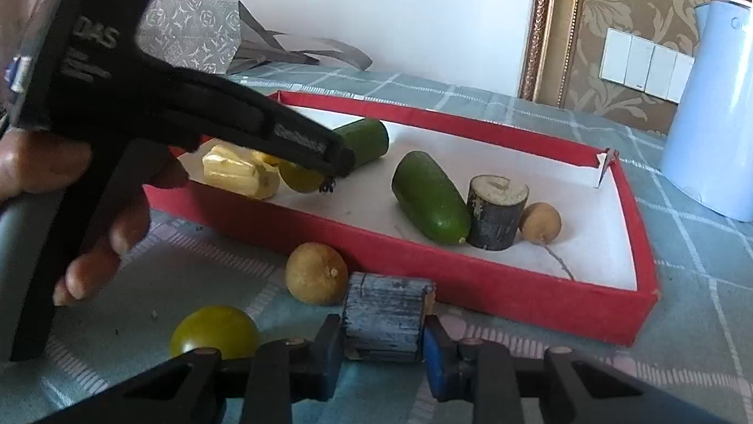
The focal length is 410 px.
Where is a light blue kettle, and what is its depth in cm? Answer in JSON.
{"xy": [724, 154], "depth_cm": 30.7}
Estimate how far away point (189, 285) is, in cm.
19.4
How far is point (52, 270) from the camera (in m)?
0.113
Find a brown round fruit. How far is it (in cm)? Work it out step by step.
Location: (317, 274)
Edges: (313, 304), (320, 244)
Apparent size = √((320 - 313)² + (304 - 244)²) = 60 px
Real size ≈ 2.8 cm
Distance from the camera = focal length × real size / apparent size = 410 × 2.8 / 60 = 19.1 cm
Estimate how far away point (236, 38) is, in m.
0.531
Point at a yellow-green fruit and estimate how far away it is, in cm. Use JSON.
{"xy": [223, 328], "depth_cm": 13.8}
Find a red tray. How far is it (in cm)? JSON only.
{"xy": [591, 311], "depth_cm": 16.6}
